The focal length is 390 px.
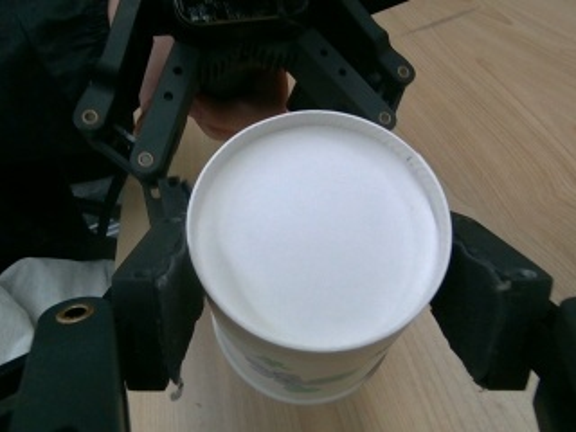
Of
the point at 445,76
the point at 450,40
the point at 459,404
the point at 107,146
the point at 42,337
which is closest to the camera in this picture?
the point at 42,337

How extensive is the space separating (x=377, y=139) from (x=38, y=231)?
37.3 cm

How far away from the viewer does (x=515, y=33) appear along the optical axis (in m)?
0.363

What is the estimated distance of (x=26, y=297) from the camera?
295mm

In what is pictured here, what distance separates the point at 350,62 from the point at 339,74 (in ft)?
0.051

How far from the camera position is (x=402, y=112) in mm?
333

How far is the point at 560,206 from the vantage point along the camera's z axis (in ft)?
0.777

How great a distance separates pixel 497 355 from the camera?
0.071 meters

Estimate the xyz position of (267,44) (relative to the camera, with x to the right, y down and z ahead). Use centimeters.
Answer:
(-0.8, -6.7, 15.1)

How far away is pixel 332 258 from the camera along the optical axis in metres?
0.076

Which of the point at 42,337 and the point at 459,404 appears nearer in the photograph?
the point at 42,337

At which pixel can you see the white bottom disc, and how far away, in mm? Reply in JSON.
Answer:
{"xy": [317, 231], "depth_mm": 79}

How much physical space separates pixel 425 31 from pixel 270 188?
403 millimetres

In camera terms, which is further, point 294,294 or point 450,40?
point 450,40

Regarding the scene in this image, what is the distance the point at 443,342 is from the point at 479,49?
0.943 ft

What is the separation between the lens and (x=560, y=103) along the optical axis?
11.44 inches

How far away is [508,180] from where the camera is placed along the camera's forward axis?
0.848 ft

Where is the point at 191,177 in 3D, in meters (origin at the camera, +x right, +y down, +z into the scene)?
(-0.087, -0.035, 0.352)
